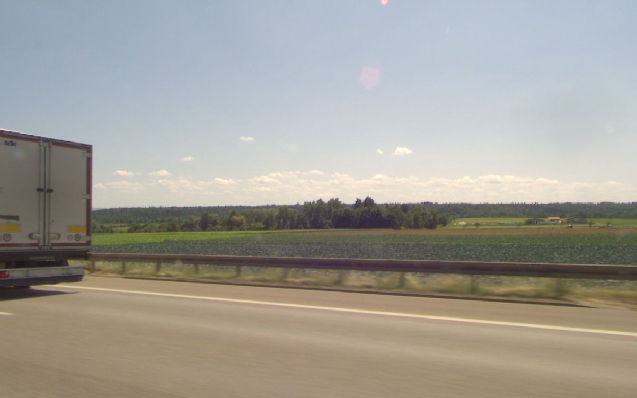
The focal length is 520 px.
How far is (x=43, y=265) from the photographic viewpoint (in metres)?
14.3

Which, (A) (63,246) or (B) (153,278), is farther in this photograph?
(B) (153,278)

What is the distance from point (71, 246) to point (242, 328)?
677 cm

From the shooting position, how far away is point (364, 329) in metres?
8.56

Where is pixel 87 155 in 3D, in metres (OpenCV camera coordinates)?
(-5.95, -1.07, 13.79)

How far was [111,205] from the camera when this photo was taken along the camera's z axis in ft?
46.9

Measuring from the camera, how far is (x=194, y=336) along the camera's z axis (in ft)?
26.3

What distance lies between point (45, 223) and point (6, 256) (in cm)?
183

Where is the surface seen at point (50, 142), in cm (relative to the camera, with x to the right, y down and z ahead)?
(-646, -130, 1296)

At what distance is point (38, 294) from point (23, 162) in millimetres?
3812

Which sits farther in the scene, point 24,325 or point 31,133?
point 31,133

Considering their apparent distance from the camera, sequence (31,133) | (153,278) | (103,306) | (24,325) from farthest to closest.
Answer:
1. (153,278)
2. (31,133)
3. (103,306)
4. (24,325)

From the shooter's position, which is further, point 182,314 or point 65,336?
point 182,314

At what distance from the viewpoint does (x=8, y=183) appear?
40.8 ft

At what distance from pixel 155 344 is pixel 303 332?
226 cm

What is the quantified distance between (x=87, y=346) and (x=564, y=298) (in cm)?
955

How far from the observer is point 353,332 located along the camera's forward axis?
8.26 m

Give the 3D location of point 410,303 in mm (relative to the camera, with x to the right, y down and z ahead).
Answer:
(2155, 2328, 11883)

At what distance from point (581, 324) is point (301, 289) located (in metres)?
7.68

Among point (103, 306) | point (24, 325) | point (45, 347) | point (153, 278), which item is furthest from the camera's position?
point (153, 278)

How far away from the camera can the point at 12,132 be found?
12319 millimetres

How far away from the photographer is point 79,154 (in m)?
13.6

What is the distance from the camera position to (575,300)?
36.9 ft
